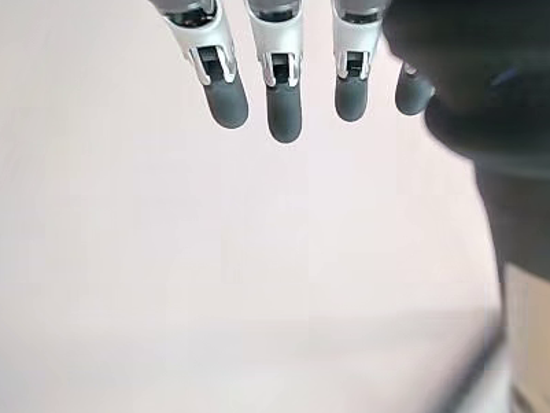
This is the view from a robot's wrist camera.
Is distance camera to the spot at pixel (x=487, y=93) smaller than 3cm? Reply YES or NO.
NO.
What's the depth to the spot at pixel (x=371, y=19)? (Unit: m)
About 0.122m.
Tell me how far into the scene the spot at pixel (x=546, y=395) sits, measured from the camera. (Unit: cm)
About 9.7cm.
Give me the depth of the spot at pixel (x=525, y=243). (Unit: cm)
About 7.3cm.
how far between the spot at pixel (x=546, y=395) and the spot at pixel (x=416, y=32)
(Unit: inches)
About 3.7in.
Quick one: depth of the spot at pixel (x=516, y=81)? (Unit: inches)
About 2.1in.
